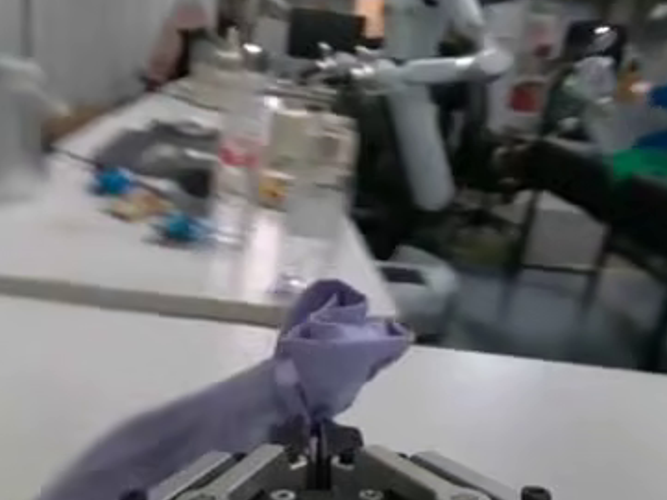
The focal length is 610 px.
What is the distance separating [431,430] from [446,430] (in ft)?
0.044

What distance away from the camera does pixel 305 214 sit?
691 millimetres

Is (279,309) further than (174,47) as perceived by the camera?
No

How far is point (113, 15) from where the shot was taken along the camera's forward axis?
4016 mm

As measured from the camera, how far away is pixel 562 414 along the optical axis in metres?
0.568

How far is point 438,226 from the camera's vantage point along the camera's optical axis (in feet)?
13.452

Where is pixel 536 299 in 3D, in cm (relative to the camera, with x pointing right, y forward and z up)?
(101.9, 318.1, -25.8)

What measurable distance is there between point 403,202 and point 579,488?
208.0 cm

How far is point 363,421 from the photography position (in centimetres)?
49.8

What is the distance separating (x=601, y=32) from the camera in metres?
5.721

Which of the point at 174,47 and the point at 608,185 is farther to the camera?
the point at 174,47

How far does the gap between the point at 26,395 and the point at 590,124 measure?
6110 mm

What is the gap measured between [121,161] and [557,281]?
288.7 cm

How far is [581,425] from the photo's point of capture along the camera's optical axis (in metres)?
0.557

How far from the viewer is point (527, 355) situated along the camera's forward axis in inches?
100.19

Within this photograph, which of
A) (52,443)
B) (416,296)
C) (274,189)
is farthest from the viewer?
(416,296)

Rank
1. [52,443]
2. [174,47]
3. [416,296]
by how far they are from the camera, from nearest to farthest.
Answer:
[52,443] < [416,296] < [174,47]

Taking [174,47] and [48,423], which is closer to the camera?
[48,423]

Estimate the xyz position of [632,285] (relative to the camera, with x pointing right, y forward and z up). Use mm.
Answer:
(1706, 3649, -208)

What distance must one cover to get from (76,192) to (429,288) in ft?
5.274

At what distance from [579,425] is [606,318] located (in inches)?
109.14

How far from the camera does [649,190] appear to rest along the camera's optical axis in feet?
7.858

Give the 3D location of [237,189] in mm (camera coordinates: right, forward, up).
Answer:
(-130, 813, 81)
